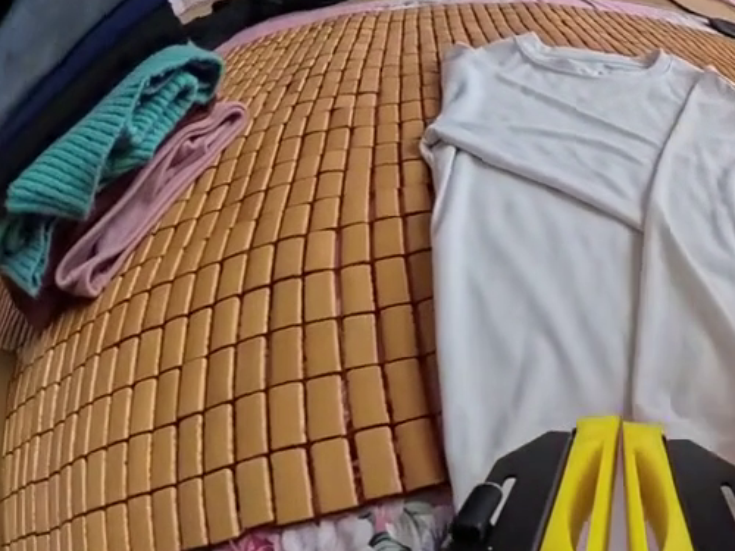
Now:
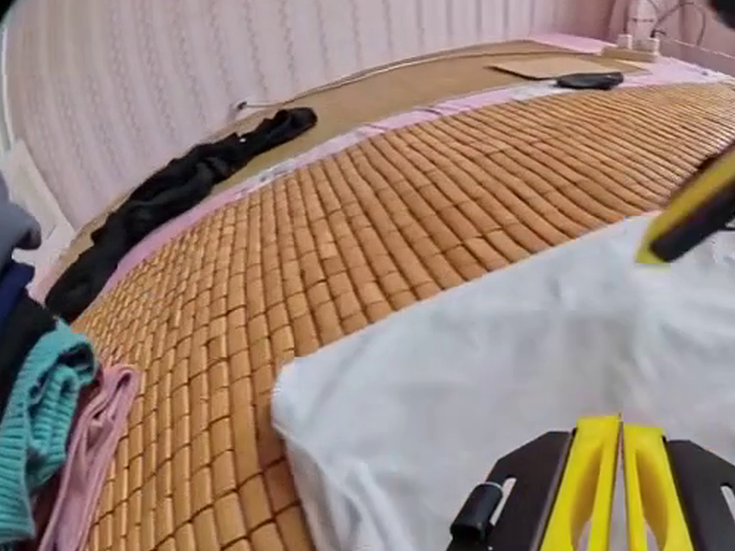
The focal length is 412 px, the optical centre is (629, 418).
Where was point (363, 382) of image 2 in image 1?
[491, 184]
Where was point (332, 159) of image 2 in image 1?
[483, 7]
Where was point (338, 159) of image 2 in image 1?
[490, 9]
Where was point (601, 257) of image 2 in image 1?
[721, 173]
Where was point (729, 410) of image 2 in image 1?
out of view
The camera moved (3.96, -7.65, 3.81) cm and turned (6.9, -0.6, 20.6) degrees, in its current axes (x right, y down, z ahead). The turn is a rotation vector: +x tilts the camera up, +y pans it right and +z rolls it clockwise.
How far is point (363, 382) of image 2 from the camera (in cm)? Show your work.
In image 1: (491, 184)
Lens distortion: too large to triangulate
Depth: about 27.6 cm
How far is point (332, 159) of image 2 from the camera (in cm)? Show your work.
In image 1: (483, 7)
Lens distortion: too large to triangulate
Depth: about 54.2 cm
